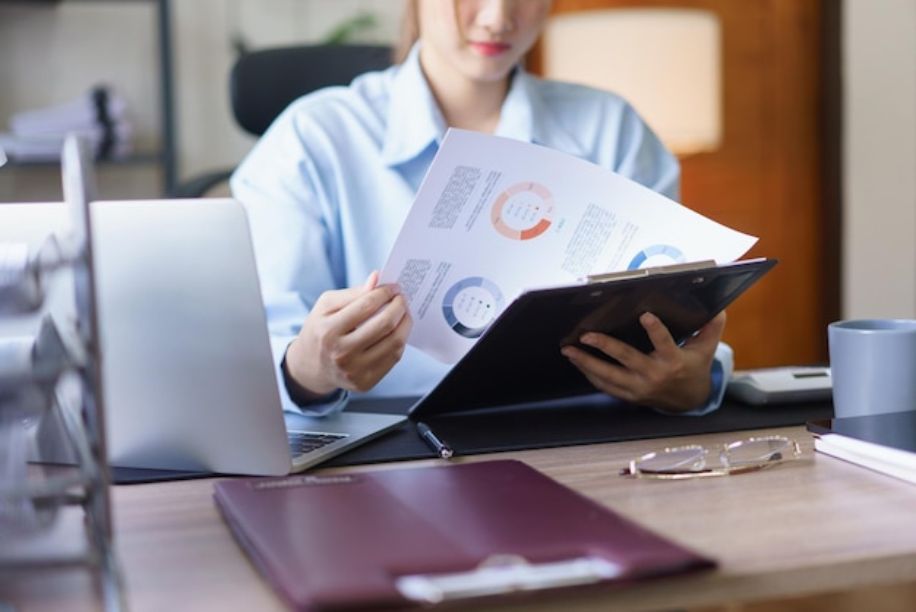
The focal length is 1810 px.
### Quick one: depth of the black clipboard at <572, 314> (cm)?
130.0

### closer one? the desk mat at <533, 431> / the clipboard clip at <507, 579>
clipboard clip

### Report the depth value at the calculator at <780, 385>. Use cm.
144.4

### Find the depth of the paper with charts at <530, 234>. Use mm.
1354

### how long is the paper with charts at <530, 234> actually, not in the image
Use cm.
27.3

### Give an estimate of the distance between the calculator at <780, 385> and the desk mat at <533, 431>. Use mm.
226

